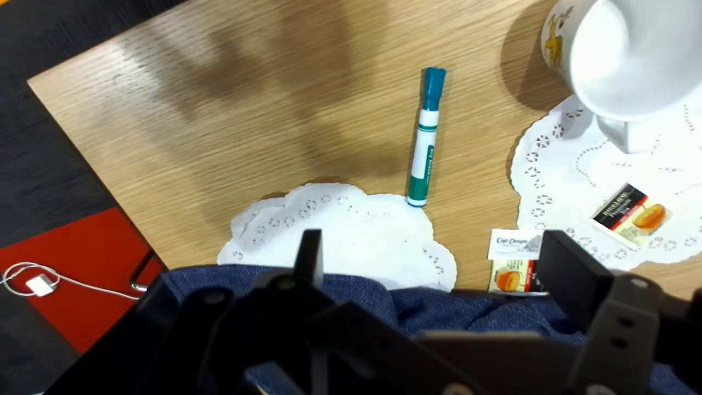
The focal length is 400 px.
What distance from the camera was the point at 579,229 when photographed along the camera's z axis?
1.364 feet

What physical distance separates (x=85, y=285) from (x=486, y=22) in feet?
5.199

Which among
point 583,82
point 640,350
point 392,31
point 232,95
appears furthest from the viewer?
point 232,95

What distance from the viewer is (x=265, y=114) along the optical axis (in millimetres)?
371

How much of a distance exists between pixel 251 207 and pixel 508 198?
10.29 inches

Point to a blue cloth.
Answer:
(466, 309)

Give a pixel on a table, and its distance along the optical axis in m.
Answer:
(192,165), 0.401 m

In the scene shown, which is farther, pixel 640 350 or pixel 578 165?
pixel 578 165

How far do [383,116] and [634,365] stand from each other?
1.017 ft

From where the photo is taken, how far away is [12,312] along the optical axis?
4.928 feet

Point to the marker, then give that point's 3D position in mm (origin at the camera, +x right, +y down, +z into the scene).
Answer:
(424, 143), at (62, -50, 361)

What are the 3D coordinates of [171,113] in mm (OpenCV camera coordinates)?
(-170, -80, 375)

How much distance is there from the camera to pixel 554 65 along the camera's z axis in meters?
0.297

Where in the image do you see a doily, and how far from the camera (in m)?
[356,230], 0.429 m

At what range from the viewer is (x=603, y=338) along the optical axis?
8.6 centimetres

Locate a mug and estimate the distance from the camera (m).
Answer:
(630,55), 0.284 m

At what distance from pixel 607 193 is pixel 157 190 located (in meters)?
0.452

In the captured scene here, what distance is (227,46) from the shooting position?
343mm

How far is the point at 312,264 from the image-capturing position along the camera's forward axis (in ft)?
0.419

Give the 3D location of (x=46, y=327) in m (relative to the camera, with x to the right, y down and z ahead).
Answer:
(-1.171, 0.487, 1.531)

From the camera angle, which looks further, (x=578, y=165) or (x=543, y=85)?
(x=578, y=165)

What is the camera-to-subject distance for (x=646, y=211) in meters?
0.401
